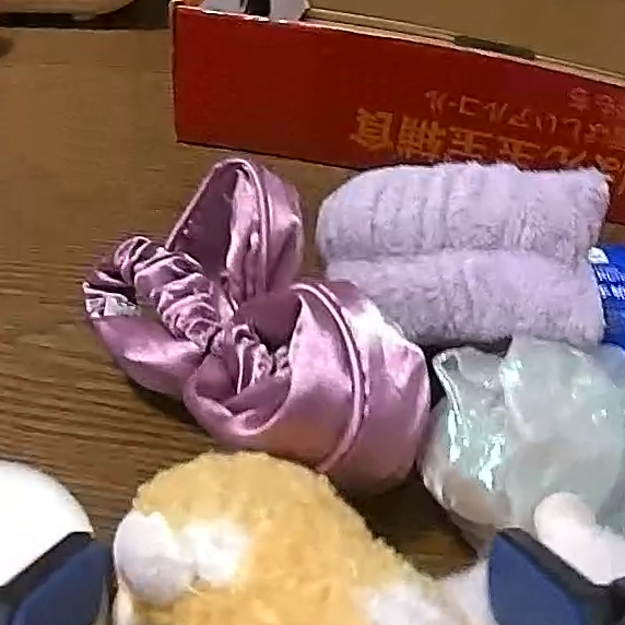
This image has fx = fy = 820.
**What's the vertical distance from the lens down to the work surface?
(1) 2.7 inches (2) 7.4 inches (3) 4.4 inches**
(2)

